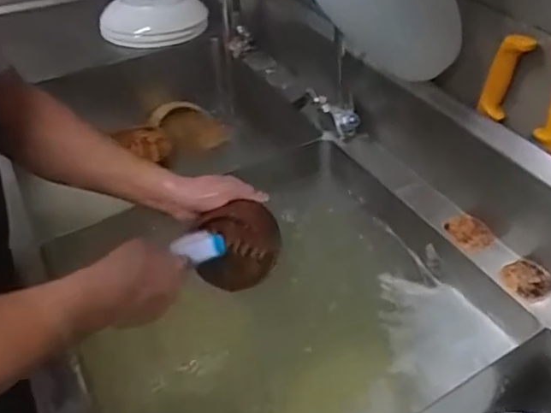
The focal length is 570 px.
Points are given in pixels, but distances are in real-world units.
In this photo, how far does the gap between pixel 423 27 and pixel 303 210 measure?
0.40 m

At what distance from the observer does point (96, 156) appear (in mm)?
876

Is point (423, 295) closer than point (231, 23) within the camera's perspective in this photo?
Yes

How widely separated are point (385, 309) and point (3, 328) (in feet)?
1.71

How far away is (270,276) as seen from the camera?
0.93m

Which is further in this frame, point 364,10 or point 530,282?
point 364,10

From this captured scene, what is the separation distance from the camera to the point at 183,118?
1.45m

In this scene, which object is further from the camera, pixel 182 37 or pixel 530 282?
pixel 182 37

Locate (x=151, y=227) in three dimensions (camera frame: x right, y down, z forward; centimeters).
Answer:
(-19.3, 3.0, 93.8)

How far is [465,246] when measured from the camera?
0.82 meters

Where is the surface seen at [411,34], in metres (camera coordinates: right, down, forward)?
(0.218, -0.276, 0.883)

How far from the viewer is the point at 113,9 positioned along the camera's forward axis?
1.47 meters

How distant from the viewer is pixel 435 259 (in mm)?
889

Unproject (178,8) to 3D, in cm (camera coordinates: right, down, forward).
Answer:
(-24.8, -51.0, 146.7)

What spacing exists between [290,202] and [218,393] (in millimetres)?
406

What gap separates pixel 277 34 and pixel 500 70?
2.410 ft

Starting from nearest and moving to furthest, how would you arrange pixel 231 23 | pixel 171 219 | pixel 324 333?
pixel 324 333
pixel 171 219
pixel 231 23

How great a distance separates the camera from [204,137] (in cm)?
145.7

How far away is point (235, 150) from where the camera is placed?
1228 millimetres

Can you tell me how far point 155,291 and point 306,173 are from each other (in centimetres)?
45.5

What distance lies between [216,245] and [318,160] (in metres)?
0.30

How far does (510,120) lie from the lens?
2.448 ft

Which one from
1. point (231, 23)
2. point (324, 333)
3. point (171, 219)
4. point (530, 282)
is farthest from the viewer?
point (231, 23)
